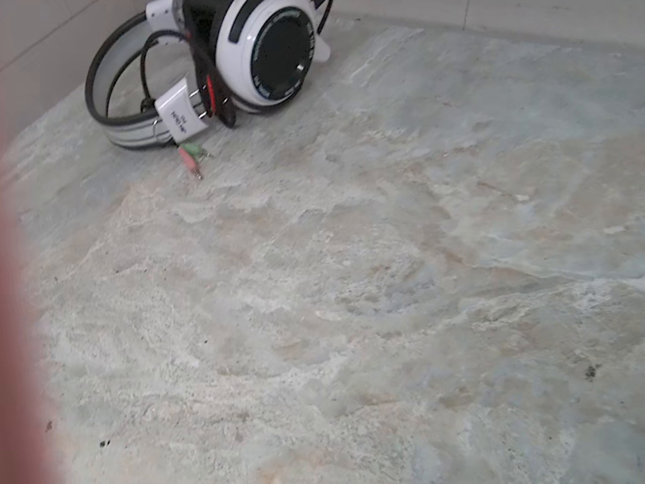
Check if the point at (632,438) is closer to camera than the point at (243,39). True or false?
True
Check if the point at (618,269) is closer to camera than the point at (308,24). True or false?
True
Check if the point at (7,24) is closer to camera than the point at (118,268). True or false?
False
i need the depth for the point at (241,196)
Approximately 40.9 cm
